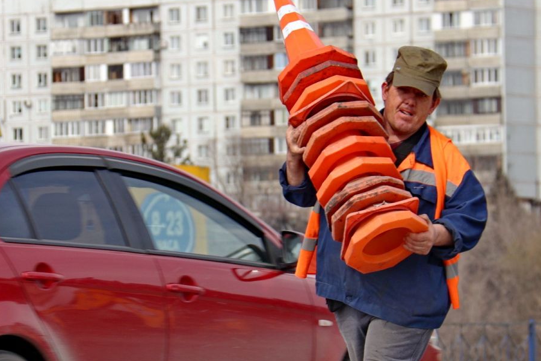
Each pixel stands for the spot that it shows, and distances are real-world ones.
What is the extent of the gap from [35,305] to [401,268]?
152 cm

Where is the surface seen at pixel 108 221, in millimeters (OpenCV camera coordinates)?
(-739, 187, 7240)

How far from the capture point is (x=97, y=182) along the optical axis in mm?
7345

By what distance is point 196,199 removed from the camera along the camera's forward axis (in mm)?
8014

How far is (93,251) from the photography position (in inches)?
275

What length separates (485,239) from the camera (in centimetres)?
8046

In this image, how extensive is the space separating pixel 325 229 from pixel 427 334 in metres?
0.59

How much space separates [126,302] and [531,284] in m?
71.6

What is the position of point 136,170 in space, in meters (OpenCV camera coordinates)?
(-0.65, -0.05, 7.68)

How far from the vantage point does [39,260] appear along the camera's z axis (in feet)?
21.8

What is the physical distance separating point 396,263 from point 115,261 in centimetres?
143

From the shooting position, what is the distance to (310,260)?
6.64 m

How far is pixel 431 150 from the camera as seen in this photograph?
253 inches

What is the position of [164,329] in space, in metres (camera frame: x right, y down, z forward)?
(-0.48, 0.68, 7.20)

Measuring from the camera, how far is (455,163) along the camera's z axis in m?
6.39

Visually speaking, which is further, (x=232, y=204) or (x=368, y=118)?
(x=232, y=204)

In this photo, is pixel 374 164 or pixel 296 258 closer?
pixel 374 164

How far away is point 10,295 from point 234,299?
150 centimetres

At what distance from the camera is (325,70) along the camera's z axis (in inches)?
247

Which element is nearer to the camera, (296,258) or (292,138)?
(292,138)

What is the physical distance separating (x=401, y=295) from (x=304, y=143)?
703 mm
